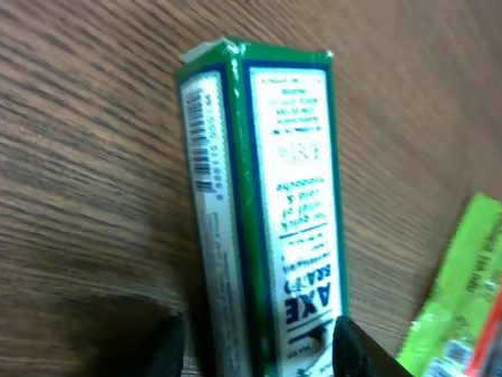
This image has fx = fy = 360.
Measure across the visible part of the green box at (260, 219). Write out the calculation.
True span ≈ 3.7 cm
Edges: (198, 223), (341, 214)
Span in pixels = √((341 - 198)² + (223 - 214)²) = 143 px
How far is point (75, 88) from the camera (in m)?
0.079
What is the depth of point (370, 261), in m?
0.154
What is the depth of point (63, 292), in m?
0.080
